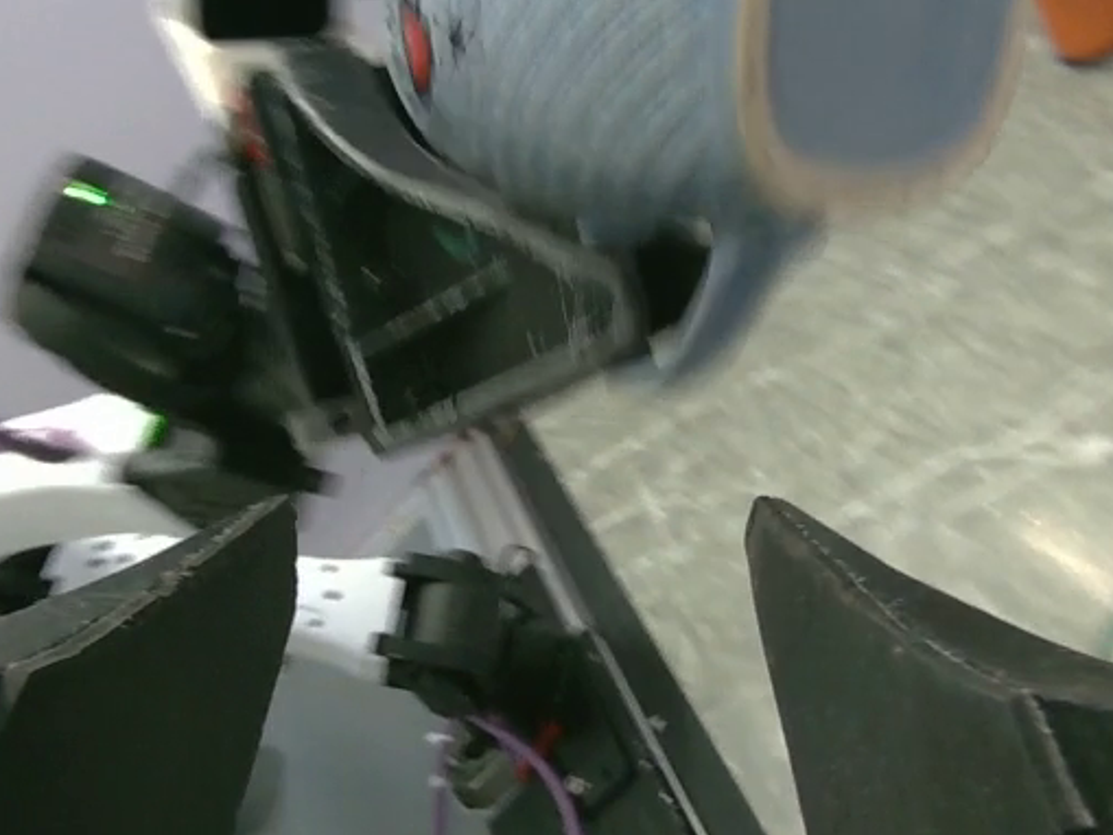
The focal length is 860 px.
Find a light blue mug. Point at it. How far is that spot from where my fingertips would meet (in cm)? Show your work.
Where the fingertips would meet: pixel (521, 517), depth: about 14.9 cm
Light blue mug: pixel (742, 64), depth: about 9.0 cm
Ahead = object depth - fingertip depth = 9.0 - 14.9 = -5.9 cm
Right of the fingertips: about 2.5 cm
Down from the fingertips: about -5.5 cm
Straight-line distance = sqrt(ahead^2 + right^2 + down^2) = sqrt((-5.9)^2 + 2.5^2 + (-5.5)^2) = 8.4 cm
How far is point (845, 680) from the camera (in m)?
0.101
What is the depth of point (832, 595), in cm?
10.6
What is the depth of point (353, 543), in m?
0.855
